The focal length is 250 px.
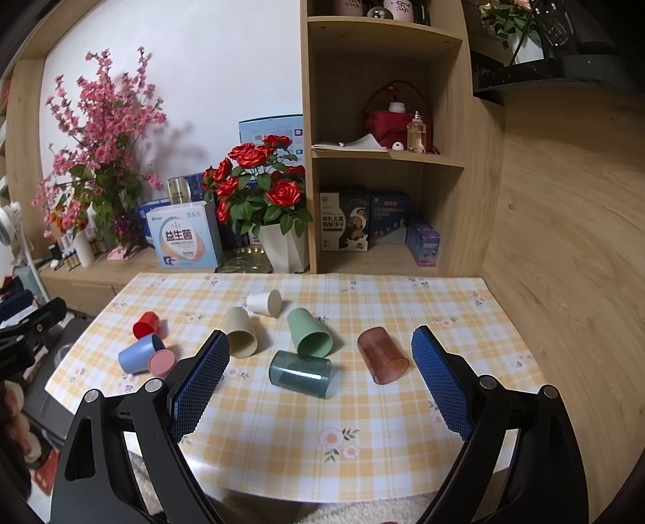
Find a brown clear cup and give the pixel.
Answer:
[382,360]

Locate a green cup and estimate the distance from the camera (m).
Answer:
[309, 331], 0.437 m

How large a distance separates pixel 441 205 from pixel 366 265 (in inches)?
12.82

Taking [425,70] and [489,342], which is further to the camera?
[425,70]

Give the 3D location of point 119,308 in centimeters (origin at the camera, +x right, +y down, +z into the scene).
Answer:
(-62.6, 12.7, 59.2)

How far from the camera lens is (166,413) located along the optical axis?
6.0 centimetres

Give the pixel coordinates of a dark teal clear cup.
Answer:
[300,373]

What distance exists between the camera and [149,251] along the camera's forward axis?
1.017 meters

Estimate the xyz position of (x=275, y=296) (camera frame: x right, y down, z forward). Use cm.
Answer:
(-10.0, 6.6, 57.7)

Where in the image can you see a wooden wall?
[564, 242]

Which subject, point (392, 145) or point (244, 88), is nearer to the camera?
point (392, 145)

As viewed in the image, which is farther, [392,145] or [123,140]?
[123,140]

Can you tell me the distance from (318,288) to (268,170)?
1.211 feet

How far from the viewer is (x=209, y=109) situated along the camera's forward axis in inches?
32.03

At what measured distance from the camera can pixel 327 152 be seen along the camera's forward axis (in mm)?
549

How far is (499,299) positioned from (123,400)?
2.574ft

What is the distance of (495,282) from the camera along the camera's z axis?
0.597m

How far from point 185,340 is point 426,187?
92.1 cm

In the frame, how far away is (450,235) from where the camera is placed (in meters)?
0.681

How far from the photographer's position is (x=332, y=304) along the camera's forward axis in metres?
0.615

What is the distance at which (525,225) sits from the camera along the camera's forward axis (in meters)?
0.448
